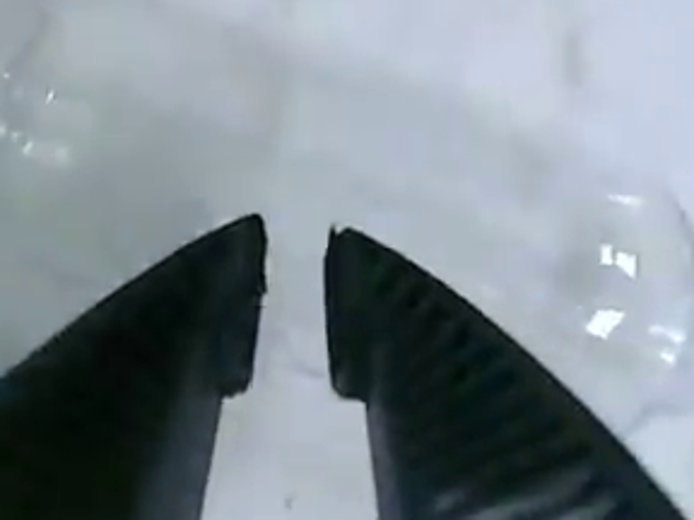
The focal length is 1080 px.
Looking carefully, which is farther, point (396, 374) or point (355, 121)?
point (355, 121)

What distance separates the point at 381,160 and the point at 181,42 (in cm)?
3.8

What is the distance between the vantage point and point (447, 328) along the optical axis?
12.2 cm

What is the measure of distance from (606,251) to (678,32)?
45mm

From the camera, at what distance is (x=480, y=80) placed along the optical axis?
0.604ft

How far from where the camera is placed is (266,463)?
16.6 centimetres

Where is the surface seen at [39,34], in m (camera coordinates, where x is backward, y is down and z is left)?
(-0.170, -0.036, 0.049)

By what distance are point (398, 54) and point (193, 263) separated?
2.63 inches

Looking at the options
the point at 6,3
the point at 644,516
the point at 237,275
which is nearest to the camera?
the point at 644,516

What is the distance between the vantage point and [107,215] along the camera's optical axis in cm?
16.8

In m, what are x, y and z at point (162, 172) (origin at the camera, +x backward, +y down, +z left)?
(-0.171, -0.014, 0.029)

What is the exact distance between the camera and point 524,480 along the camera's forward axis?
9.8 cm

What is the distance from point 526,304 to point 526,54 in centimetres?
4.4

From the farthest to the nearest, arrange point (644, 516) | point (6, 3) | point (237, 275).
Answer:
point (6, 3), point (237, 275), point (644, 516)

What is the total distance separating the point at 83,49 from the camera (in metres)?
0.171

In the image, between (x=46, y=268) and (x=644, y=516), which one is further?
(x=46, y=268)

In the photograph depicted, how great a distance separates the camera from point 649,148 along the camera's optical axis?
187 millimetres

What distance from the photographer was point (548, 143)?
0.604 ft

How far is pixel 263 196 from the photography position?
0.568 ft

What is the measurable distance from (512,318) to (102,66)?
0.254ft

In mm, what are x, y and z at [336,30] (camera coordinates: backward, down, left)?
(-181, -39, 2)

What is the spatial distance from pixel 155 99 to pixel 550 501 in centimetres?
10.2

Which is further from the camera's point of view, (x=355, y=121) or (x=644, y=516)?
(x=355, y=121)
